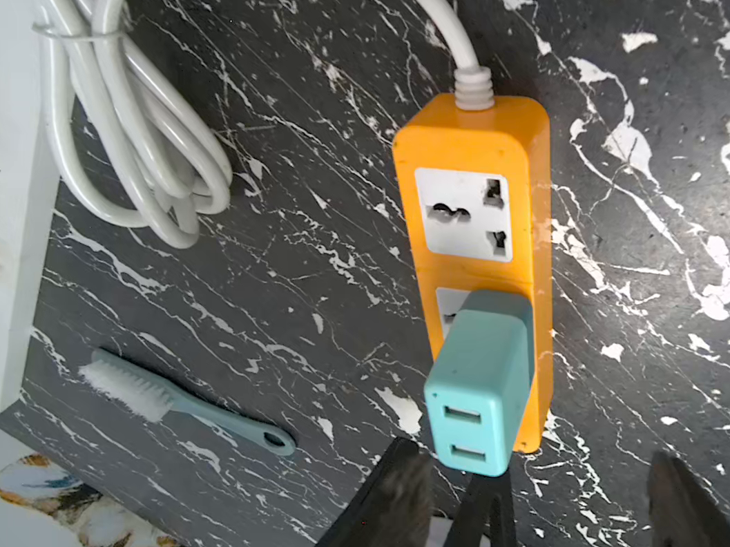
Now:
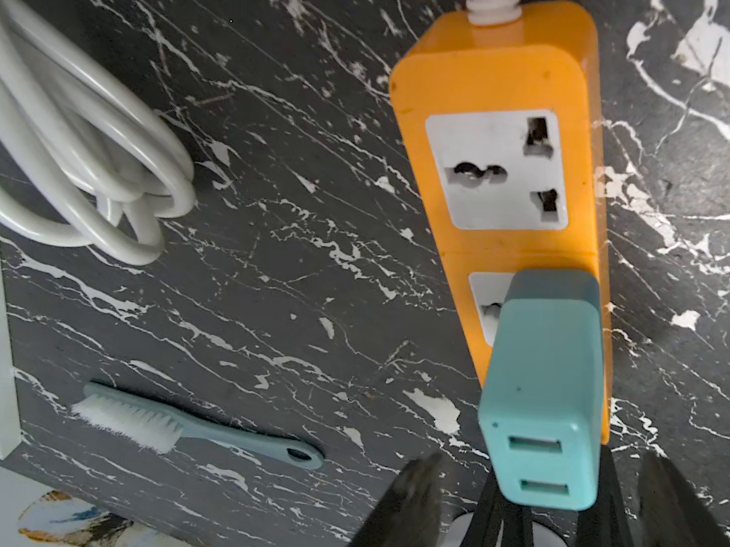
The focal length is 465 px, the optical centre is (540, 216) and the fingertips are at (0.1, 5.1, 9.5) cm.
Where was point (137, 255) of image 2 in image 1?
[180, 241]
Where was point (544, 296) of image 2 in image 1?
[489, 311]
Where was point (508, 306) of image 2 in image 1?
[460, 315]
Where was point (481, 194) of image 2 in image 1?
[451, 228]
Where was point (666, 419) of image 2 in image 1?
[597, 440]
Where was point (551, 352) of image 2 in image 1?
[484, 348]
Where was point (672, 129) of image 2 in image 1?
[602, 197]
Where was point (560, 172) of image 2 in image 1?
[508, 220]
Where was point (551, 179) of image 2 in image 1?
[501, 224]
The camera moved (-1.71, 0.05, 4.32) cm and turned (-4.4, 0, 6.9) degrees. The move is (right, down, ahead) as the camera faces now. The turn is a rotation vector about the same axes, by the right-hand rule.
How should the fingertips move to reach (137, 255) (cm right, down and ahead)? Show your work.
Match in image 1: (180, 241)
Lens distortion: small
With the camera's turn undone = (180, 241) rotated by (4.4, 0, -6.9) degrees = (185, 248)
Shift in x = 185 − 137 = 48 px
Pixels from centre = 185 − 540 = -355 px
Depth = (focal length × move right − pixels from centre × move ahead) / shift = (465 × (-1.71) − (-355) × 4.32) / 48 = (-795.15 − (-1533.6)) / 48 = 738.45 / 48 = 15.4 cm
Right of the camera = (x − centre x) × depth / focal length = (137 − 540) × 15.4 / 465 = -13.3 cm
Down from the camera = (y − centre y) × depth / focal length = (255 − 216) × 15.4 / 465 = 1.3 cm
Offset = (right, down, depth) − fingertips = (-13.3, 1.3, 15.4) − (0.1, 5.1, 9.5) = (-13.4, -3.8, 5.9) cm
Would closing now pinch that exact spot? no
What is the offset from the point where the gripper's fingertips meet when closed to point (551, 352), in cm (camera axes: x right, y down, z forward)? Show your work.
Match in image 1: (484, 348)
Lens distortion: small
With the camera's turn undone = (484, 348) rotated by (4.4, 0, -6.9) degrees = (499, 316)
Shift in x = 499 − 551 = -52 px
Pixels from centre = 499 − 540 = -41 px
Depth = (focal length × move right − pixels from centre × move ahead) / shift = (465 × (-1.71) − (-41) × 4.32) / (-52) = (-795.15 − (-177.12)) / (-52) = -618.03 / (-52) = 11.9 cm
Right of the camera ≈ 0.3 cm
Down from the camera ≈ 3.3 cm
Offset = (right, down, depth) − fingertips = (0.3, 3.3, 11.9) − (0.1, 5.1, 9.5) = (0.2, -1.8, 2.4) cm
Would closing now pinch that exact spot? no
